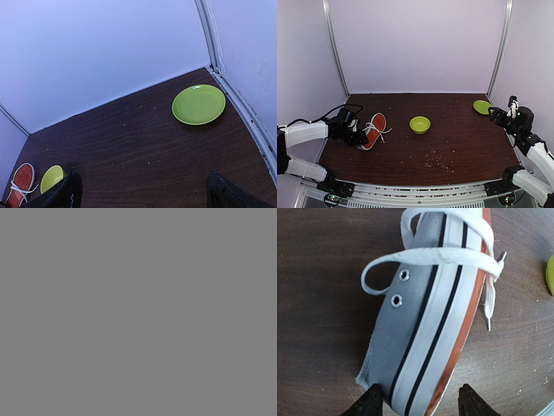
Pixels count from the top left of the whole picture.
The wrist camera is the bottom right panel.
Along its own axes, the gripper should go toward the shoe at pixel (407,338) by 0.7 cm to the left and 4.5 cm up.
